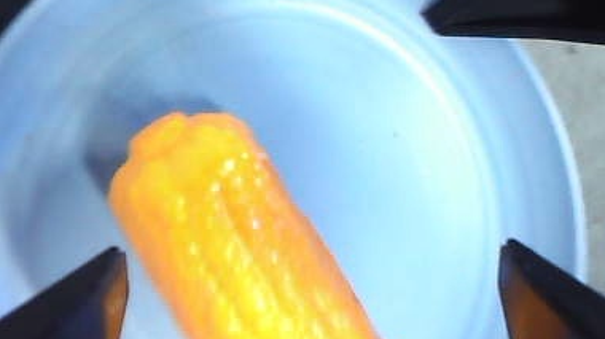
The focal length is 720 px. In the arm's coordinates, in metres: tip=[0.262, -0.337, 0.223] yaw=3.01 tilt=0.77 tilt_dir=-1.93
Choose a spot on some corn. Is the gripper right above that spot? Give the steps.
Corn: at (258, 298)
Spot straight below the gripper: (252, 314)
Error right in the image ~ 0.001 m
Error up in the image ~ 0.004 m
Image right, in the arm's axes = (cos(yaw), sin(yaw)) = (cos(3.01), sin(3.01)) = (-0.991, 0.131)
Image up, in the arm's axes = (-sin(yaw), cos(yaw)) = (-0.131, -0.991)
Move = error right * image right + error up * image up = 0.001 * (-0.991, 0.131) + 0.004 * (-0.131, -0.991) = (-0.002, -0.004) m
New position = tip + move = (0.262, -0.337) + (-0.002, -0.004) = (0.260, -0.341) m
Length of the move = sqrt((-0.002)**2 + (-0.004)**2) = 0.004 m
Lined up (within 0.02 m)? 0.004 < 0.02, so yes
